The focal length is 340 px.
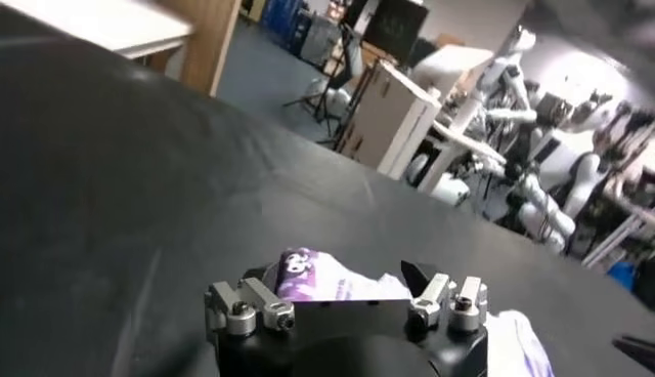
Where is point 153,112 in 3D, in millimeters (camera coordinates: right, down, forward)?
(-235, -103, 448)

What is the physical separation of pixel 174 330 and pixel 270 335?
0.358 feet

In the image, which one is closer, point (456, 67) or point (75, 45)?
point (75, 45)

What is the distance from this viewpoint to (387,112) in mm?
1507

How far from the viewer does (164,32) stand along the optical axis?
2.788 ft

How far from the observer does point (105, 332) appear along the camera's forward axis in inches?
7.96

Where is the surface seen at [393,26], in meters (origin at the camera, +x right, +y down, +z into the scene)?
(0.405, -1.009, 2.069)

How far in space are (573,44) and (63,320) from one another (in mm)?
8246

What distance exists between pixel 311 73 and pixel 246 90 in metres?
2.42

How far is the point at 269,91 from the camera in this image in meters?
3.62

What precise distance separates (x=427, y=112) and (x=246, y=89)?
2456mm

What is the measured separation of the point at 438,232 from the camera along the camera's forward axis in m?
0.55

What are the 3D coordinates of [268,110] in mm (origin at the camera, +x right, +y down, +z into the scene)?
(-554, -737, 3125)

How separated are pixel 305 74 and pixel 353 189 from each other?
16.278ft

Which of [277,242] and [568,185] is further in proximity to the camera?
[568,185]

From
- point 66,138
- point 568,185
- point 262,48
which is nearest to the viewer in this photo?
point 66,138

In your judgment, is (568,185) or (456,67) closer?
(568,185)

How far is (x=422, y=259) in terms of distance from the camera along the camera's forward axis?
17.69 inches

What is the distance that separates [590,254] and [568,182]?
2.16 meters

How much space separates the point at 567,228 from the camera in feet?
5.72

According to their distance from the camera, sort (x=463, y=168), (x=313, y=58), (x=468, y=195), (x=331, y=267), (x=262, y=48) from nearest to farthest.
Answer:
(x=331, y=267), (x=463, y=168), (x=468, y=195), (x=262, y=48), (x=313, y=58)

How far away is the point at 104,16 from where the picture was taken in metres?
0.71

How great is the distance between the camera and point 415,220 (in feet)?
1.78
